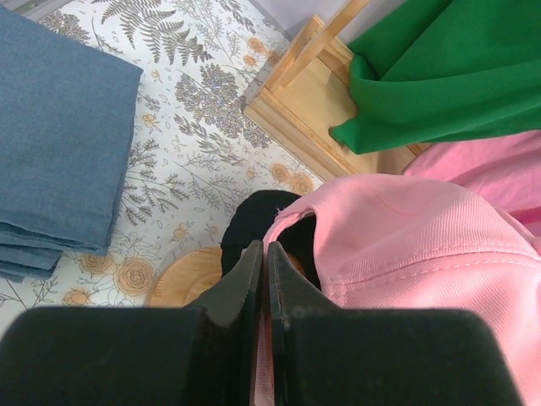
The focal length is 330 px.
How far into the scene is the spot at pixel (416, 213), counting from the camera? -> 16.9 cm
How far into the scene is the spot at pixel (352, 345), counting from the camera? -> 3.2 cm
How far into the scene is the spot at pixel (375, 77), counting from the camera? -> 55.3 cm
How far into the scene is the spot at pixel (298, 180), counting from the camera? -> 49.1 cm
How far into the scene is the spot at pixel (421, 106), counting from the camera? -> 44.5 cm
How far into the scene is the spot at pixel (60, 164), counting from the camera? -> 30.3 cm
